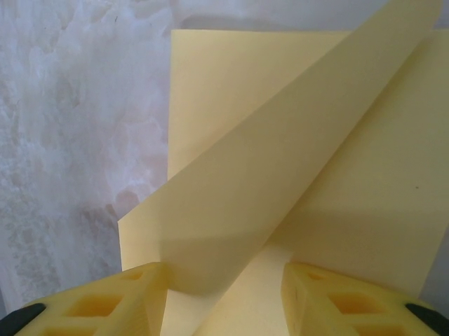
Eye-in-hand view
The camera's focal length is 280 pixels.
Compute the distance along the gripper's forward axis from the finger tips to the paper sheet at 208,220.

~0.6 cm

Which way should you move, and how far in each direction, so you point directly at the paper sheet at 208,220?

0.6 cm left, 1.8 cm up

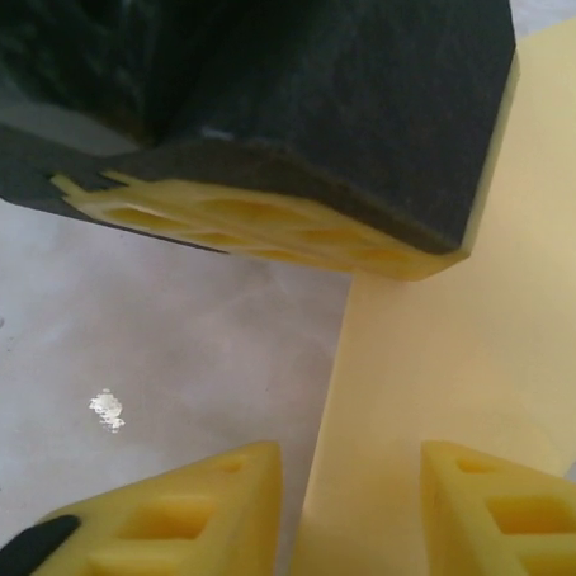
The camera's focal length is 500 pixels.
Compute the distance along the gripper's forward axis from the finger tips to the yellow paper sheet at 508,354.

~4.7 cm

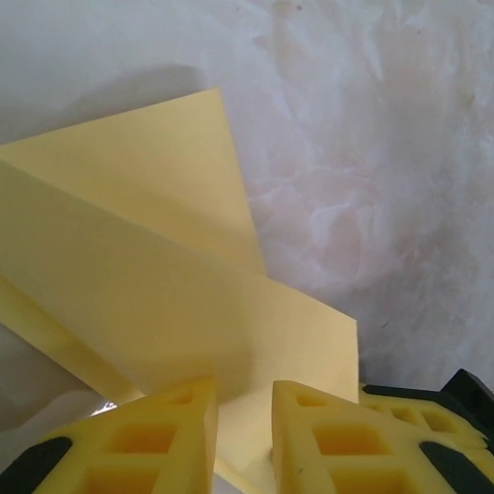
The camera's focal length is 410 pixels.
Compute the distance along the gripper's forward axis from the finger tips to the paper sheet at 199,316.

~0.9 cm

